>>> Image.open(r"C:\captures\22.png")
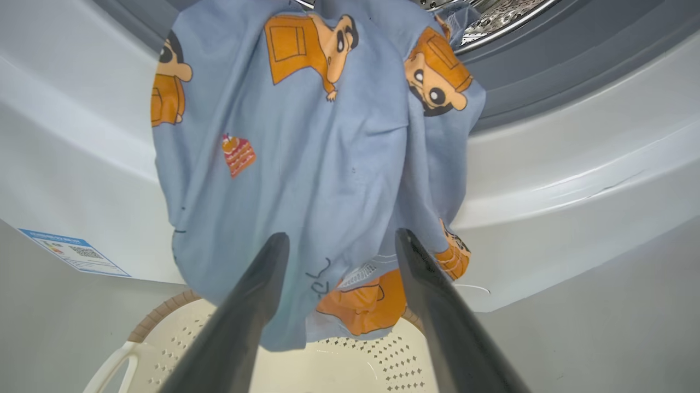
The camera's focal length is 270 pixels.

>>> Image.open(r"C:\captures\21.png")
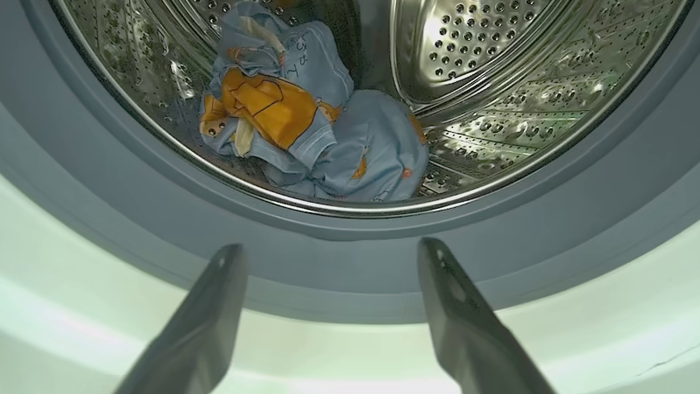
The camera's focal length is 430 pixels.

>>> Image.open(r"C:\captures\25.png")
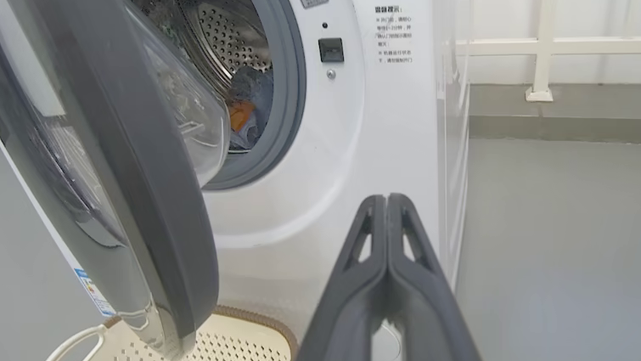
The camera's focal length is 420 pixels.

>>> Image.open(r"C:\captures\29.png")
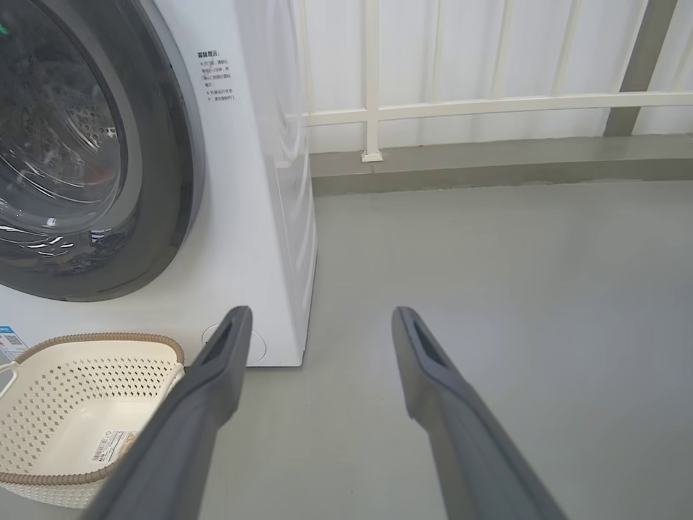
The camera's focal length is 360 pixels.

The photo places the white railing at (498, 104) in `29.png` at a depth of 116 cm.
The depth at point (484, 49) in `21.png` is 51 cm.
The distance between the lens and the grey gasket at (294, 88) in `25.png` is 40 cm.
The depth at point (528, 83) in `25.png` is 110 cm.
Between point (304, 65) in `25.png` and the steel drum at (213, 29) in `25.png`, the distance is 40 cm.
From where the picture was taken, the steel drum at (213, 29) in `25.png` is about 72 cm away.
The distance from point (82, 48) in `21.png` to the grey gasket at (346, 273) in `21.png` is 18 cm.
